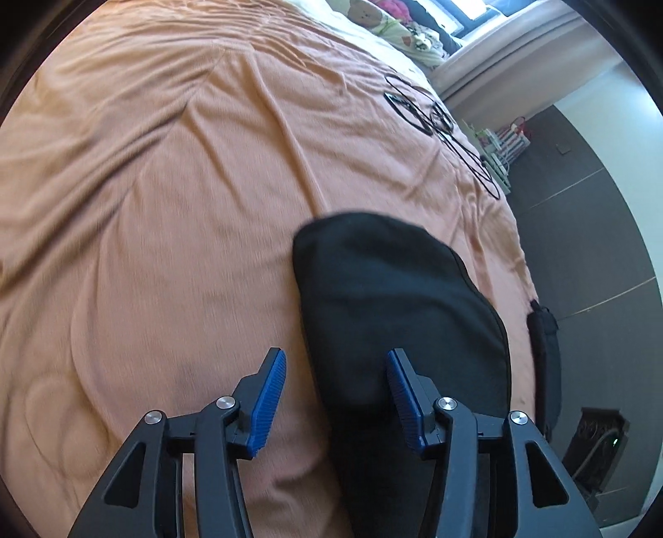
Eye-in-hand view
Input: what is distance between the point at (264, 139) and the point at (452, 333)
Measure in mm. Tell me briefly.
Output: They're about 210 millimetres apart.
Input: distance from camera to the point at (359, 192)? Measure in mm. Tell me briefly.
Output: I'd say 228 millimetres.
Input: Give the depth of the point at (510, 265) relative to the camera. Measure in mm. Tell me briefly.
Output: Roughly 461 millimetres.
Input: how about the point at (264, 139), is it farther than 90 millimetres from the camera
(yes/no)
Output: yes
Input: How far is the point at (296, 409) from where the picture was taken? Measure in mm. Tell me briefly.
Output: Somewhere near 125 millimetres.
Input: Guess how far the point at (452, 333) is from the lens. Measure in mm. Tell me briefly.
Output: Estimated at 154 millimetres.
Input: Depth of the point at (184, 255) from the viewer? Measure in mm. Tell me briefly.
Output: I'd say 121 millimetres.
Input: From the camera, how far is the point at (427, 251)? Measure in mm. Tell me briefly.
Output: Around 184 millimetres.
